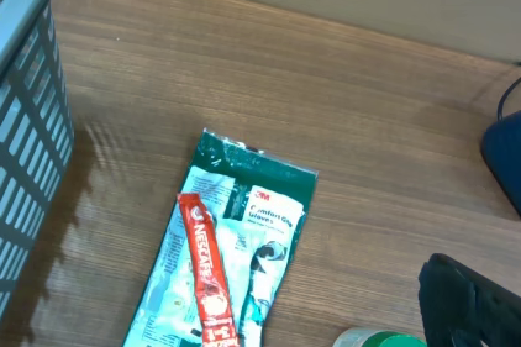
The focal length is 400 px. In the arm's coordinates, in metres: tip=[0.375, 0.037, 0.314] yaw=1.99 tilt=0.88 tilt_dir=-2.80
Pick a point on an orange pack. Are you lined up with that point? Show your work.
Orange pack: at (219, 334)
Going straight down, the gripper lands at: (177, 305)
Gap right in the image ≈ 0.037 m
Gap up in the image ≈ -0.022 m
Image right, in the arm's axes = (cos(yaw), sin(yaw)) = (cos(1.99), sin(1.99)) = (-0.407, 0.913)
Image up, in the arm's axes = (-sin(yaw), cos(yaw)) = (-0.913, -0.407)
Move = gap right × image right + gap up × image up = 0.037 × (-0.407, 0.913) + (-0.022) × (-0.913, -0.407) = (0.005, 0.043) m
Goal = tip + move = (0.375, 0.037) + (0.005, 0.043) = (0.380, 0.080) m
Length of the move = √(0.005² + 0.043²) = 0.043 m
Lined up (within 0.02 m)? 0.043 ≥ 0.02, so no
